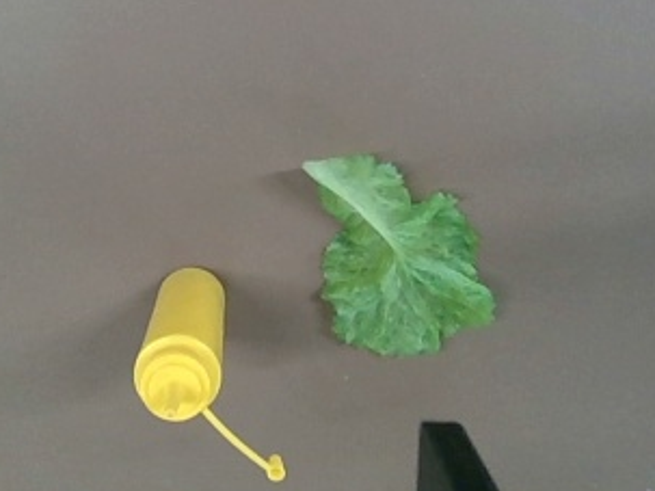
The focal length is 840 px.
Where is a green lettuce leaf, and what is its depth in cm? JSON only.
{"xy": [400, 284], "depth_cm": 57.1}
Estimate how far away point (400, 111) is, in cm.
57.2
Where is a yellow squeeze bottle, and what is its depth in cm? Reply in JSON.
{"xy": [180, 355], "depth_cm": 44.6}
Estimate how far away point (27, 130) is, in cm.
57.4
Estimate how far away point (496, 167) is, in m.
0.577
